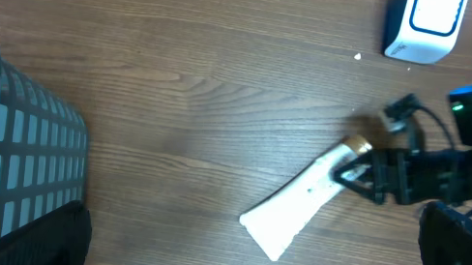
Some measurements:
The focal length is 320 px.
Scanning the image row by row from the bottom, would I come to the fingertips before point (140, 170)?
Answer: yes
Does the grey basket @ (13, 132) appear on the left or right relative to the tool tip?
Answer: left
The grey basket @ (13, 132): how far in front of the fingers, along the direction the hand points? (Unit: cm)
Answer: 13.7 centimeters
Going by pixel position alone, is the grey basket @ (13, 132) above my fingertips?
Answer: yes
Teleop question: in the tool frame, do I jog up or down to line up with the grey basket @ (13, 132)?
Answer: down
